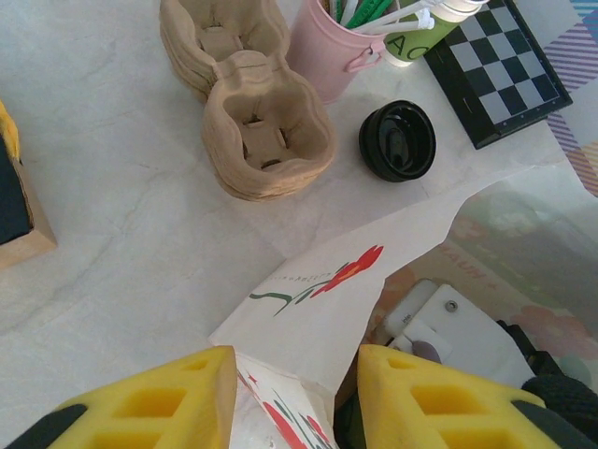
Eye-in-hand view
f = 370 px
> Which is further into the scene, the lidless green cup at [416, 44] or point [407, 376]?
lidless green cup at [416, 44]
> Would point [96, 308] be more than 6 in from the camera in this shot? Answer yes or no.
yes
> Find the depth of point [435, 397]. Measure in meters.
0.071
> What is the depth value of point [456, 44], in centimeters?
49.2
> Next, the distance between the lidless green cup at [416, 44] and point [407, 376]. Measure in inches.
18.9
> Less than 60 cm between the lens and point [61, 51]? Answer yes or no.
yes
